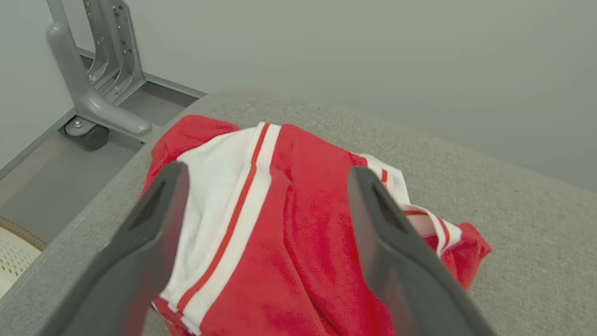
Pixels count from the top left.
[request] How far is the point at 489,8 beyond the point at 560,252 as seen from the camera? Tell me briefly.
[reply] 6.6 in behind.
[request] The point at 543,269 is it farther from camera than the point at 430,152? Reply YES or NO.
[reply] NO
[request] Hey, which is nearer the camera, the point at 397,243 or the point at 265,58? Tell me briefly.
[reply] The point at 397,243, I think.
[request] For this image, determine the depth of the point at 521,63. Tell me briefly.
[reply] 18.8 in.
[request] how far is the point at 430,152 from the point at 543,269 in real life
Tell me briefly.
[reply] Looks like 4.1 in.
